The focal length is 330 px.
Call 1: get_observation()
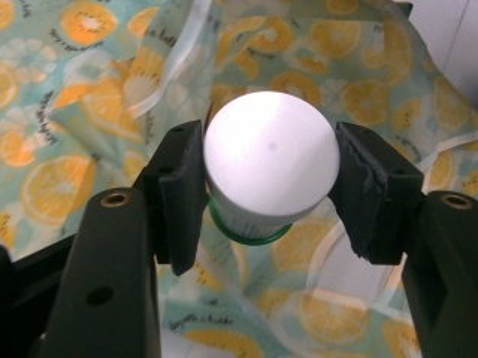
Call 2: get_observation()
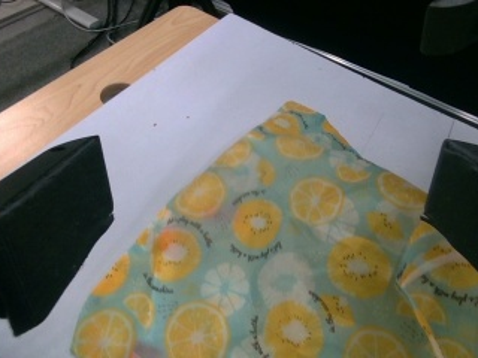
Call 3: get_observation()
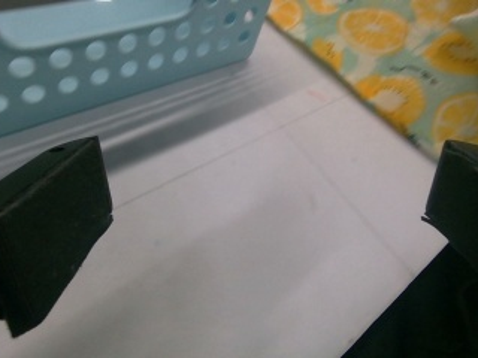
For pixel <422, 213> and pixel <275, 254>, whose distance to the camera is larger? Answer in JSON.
{"value": "pixel <422, 213>"}

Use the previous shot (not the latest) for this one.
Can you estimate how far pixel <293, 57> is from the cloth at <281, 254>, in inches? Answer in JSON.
{"value_in": 13.7}

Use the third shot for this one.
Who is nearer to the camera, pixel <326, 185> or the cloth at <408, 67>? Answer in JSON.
{"value": "pixel <326, 185>"}

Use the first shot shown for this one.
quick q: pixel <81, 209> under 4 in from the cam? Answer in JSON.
{"value": false}

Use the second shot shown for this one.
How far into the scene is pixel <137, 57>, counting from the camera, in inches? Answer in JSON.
{"value_in": 19.3}

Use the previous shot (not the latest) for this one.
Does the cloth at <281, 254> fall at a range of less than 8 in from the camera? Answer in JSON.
{"value": false}

